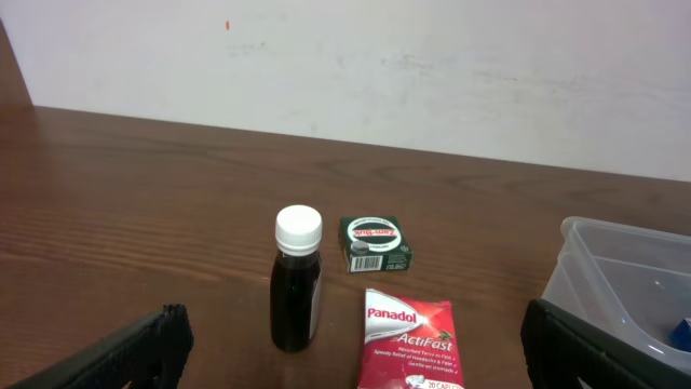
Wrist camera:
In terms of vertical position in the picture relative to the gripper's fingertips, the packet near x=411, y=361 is further down.
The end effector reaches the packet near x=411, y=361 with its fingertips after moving 4 centimetres to the right, 13 centimetres down and 9 centimetres forward.
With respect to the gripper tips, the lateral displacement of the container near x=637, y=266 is 26 centimetres to the right.
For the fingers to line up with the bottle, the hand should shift 3 centimetres to the left.
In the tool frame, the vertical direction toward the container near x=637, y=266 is down.
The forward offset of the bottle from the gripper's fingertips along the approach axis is 11 centimetres.
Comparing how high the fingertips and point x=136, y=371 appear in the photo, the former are higher.
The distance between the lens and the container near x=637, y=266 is 31 centimetres.
